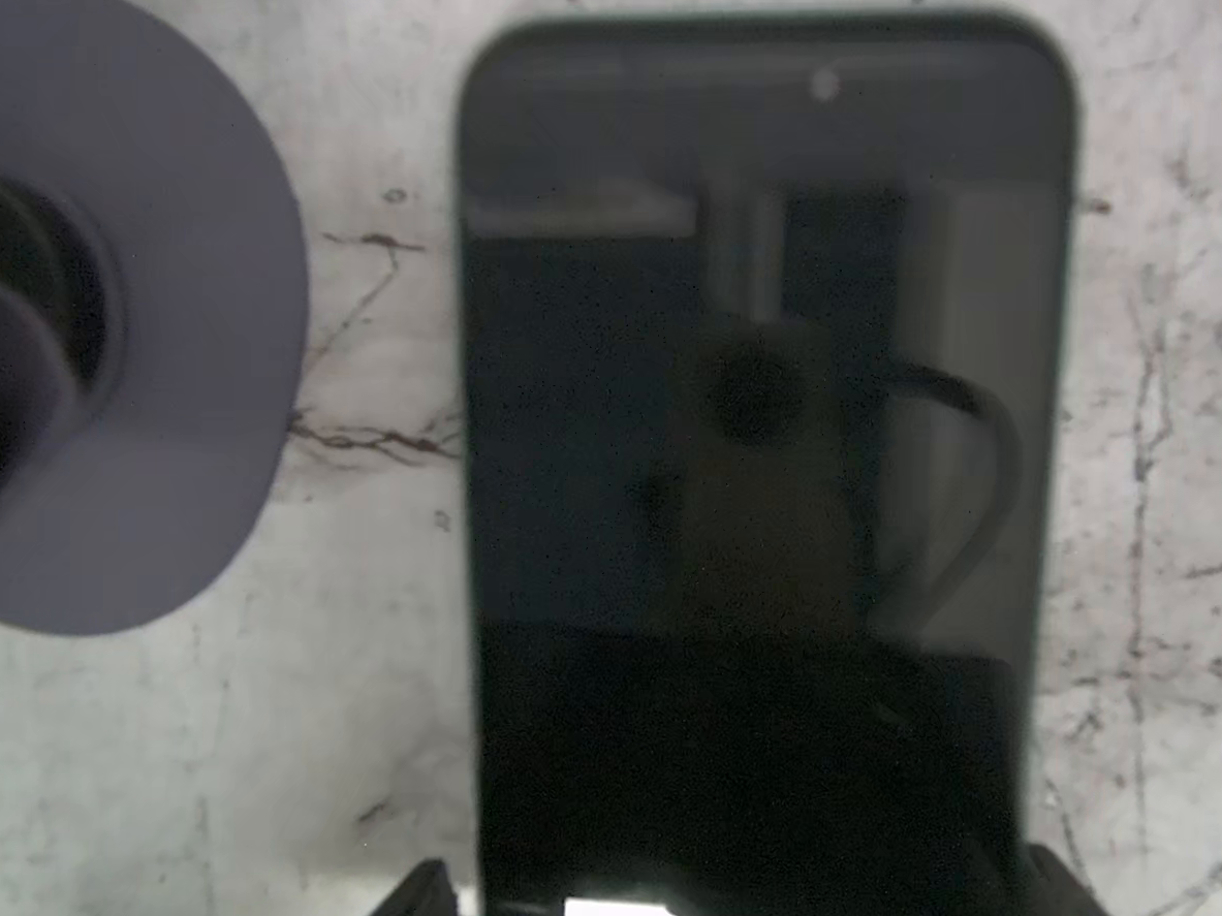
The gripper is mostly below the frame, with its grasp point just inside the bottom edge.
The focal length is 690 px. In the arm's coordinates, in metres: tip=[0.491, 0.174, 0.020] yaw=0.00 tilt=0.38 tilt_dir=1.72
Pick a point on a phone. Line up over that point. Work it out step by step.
Phone: pixel (762, 209)
Where the gripper would land: (695, 904)
Offset right in the image ~ 0.008 m
Offset up in the image ~ 0.084 m
Image right, in the arm's axes = (cos(yaw), sin(yaw)) = (cos(0.00), sin(0.00)) = (1.000, 0.000)
Image up, in the arm's axes = (-sin(yaw), cos(yaw)) = (0.000, 1.000)
Move = offset right * image right + offset up * image up = 0.008 * (1.000, 0.000) + 0.084 * (0.000, 1.000) = (0.008, 0.084) m
Target = tip + move = (0.491, 0.174) + (0.008, 0.084) = (0.499, 0.258) m
Distance to move = sqrt(0.008**2 + 0.084**2) = 0.084 m
Lined up before moving (within 0.02 m)? 0.084 >= 0.02, so no
